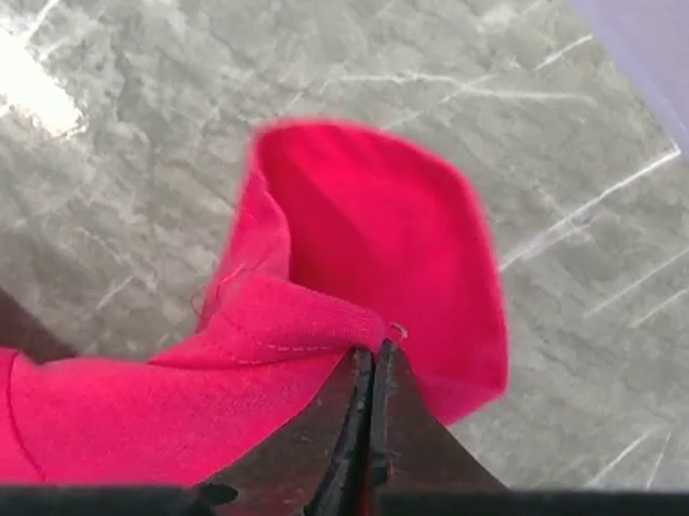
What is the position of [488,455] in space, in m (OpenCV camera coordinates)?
(0.063, 0.087, 0.308)

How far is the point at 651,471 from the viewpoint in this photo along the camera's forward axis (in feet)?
1.083

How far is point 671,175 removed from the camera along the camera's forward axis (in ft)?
1.050

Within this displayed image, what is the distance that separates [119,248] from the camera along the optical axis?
26.6 centimetres

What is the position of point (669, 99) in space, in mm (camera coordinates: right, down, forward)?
(148, -73, 316)

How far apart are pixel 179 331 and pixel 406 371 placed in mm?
162

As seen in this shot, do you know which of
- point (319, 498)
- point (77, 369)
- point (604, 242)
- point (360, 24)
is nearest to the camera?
point (319, 498)

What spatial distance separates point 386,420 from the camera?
10.1 centimetres

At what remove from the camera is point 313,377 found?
0.171 metres

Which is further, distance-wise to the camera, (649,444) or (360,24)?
(649,444)

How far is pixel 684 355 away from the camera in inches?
12.97

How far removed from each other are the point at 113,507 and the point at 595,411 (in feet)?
1.042

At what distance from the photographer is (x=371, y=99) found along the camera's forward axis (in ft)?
0.933

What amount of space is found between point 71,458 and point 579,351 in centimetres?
21.1

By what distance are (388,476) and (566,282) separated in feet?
0.815

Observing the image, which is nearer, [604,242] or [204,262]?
[204,262]

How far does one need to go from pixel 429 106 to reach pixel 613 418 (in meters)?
0.167

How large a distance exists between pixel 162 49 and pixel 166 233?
0.066 meters

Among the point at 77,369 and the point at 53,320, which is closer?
the point at 77,369

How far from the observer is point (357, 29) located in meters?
0.281

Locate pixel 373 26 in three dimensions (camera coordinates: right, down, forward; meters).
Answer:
(0.012, -0.091, 0.283)

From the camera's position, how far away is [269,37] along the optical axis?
274 millimetres

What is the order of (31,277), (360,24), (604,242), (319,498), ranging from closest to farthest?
(319,498)
(31,277)
(360,24)
(604,242)
